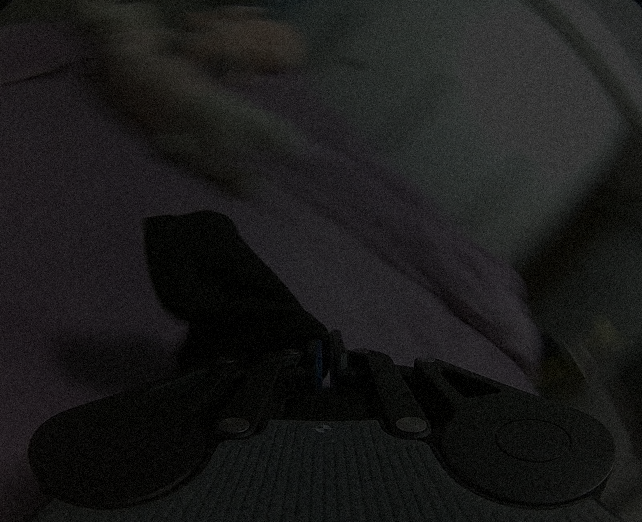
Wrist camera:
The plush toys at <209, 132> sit 38.5 centimetres from the camera.
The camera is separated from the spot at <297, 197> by 65.1 centimetres.
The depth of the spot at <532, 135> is 155.3 centimetres.
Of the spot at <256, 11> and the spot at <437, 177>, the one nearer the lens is the spot at <256, 11>.
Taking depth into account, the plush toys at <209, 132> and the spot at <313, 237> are 27.1 centimetres apart.
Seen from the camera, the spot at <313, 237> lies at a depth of 56.3 centimetres.
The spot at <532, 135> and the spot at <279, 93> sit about 177.6 centimetres from each other.
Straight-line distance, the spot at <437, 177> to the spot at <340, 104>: 82.9 centimetres.
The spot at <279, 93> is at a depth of 83.5 centimetres.
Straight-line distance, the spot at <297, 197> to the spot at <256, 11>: 66.1 centimetres.
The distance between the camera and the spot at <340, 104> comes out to 184.3 centimetres.
